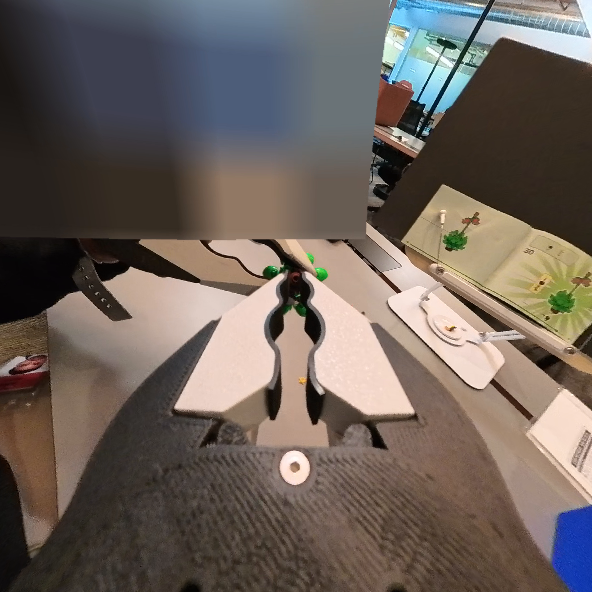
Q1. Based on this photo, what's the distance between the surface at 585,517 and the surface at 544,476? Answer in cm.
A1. 7.0 cm

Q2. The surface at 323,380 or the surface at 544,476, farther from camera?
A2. the surface at 544,476

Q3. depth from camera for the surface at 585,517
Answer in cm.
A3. 28.6 cm

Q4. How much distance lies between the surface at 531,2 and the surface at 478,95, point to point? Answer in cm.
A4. 640.9 cm

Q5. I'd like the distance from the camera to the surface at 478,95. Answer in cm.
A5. 35.5 cm

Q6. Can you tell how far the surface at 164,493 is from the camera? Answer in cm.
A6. 4.6 cm

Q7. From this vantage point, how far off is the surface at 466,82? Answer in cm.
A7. 412.5 cm

